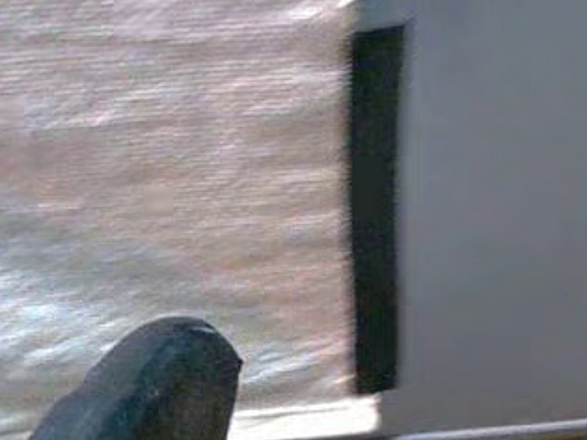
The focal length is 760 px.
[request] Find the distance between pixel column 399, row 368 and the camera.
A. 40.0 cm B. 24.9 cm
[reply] B. 24.9 cm
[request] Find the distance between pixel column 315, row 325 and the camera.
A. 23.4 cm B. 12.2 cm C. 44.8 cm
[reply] A. 23.4 cm
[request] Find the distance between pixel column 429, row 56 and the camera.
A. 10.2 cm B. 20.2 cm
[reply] B. 20.2 cm
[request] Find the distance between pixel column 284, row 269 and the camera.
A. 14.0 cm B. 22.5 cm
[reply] B. 22.5 cm
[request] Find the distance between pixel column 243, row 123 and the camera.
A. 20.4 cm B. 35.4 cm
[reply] A. 20.4 cm
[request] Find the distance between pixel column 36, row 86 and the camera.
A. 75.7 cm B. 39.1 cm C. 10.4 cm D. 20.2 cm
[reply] D. 20.2 cm
